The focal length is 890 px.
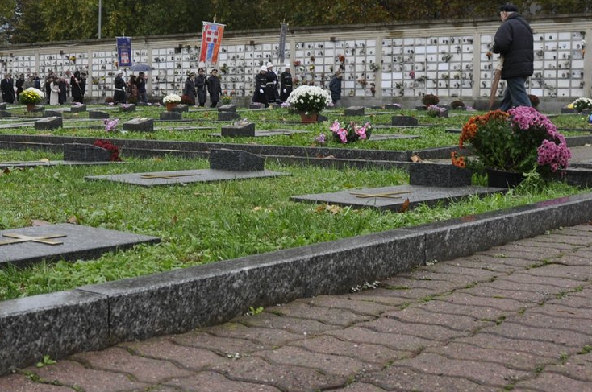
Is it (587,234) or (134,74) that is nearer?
(587,234)

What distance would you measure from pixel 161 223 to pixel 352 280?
6.17 ft

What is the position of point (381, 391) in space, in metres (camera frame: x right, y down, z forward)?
(0.31, 0.73, 3.42)

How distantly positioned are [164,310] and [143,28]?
1801 inches

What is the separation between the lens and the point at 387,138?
15438mm

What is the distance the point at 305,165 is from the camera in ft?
40.5

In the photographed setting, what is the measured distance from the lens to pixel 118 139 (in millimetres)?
15280

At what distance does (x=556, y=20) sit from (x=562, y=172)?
24.0 m

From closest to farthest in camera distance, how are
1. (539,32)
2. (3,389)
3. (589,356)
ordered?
(3,389) → (589,356) → (539,32)

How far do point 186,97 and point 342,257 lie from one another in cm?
2192

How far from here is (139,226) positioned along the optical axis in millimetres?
6360

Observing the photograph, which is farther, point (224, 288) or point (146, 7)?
point (146, 7)

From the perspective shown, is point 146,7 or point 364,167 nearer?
point 364,167

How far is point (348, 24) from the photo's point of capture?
120ft

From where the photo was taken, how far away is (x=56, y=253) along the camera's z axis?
197 inches

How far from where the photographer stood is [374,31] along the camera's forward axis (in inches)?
1406

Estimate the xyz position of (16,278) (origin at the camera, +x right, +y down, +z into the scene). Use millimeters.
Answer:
(-1386, 412, 4313)

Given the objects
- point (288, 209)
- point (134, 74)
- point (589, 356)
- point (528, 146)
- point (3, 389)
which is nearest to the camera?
point (3, 389)

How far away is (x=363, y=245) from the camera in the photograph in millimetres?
5265

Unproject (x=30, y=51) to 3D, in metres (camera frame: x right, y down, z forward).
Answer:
(-13.94, -7.62, 45.58)

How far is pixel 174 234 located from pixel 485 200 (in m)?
3.28

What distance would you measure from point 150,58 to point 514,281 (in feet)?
124

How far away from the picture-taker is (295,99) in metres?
19.6
